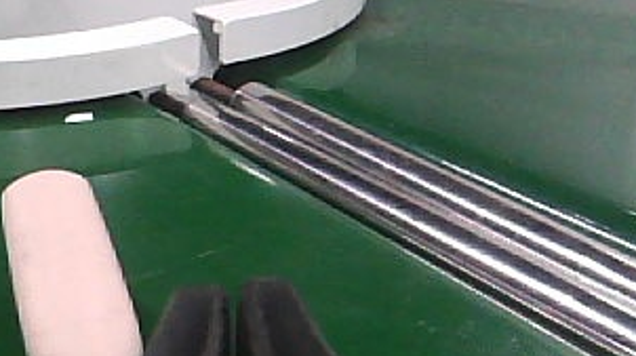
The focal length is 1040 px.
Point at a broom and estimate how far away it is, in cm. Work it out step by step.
Pixel: (68, 291)
Edges: (20, 319), (126, 293)
Apparent span = √((126 - 20)² + (319 - 293)²) = 109 px
Actual span ≈ 3.7 cm
Depth = focal length × actual span / apparent span = 1040 × 3.7 / 109 = 35.3 cm
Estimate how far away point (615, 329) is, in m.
0.45
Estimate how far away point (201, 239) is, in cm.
51.2
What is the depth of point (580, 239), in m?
0.53
